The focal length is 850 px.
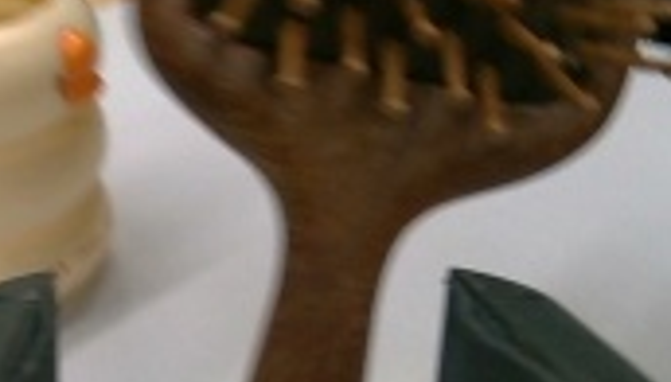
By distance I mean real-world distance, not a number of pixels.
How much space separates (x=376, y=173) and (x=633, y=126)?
0.34 m

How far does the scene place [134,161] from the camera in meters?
0.38

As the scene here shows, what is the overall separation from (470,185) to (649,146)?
1.022ft

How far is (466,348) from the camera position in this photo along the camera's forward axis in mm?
95

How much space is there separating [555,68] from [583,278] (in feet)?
0.67

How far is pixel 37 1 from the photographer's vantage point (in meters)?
0.27

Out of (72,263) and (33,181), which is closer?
(33,181)

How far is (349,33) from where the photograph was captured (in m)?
0.13

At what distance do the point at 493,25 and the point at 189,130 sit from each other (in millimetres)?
287

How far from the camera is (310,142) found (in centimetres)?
13.3

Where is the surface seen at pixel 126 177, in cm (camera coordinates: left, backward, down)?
(9.2, -36.5, -0.6)

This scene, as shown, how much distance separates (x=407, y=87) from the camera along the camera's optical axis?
133 mm

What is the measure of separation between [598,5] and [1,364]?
0.10 m

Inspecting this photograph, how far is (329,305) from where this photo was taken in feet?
0.44

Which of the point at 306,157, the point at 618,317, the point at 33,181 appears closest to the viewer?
the point at 306,157

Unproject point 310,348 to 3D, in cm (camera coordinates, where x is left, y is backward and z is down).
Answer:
(0.4, -13.2, 2.5)

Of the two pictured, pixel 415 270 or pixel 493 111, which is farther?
pixel 415 270

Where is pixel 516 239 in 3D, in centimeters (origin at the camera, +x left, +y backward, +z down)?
(-6.8, -35.0, 2.0)

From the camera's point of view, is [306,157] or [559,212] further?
[559,212]

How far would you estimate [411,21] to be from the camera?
0.13 metres

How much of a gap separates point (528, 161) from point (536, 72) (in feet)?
0.04

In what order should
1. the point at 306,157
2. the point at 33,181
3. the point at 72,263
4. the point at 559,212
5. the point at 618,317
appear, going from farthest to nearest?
the point at 559,212, the point at 618,317, the point at 72,263, the point at 33,181, the point at 306,157

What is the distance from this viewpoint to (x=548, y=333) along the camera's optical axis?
0.298 ft
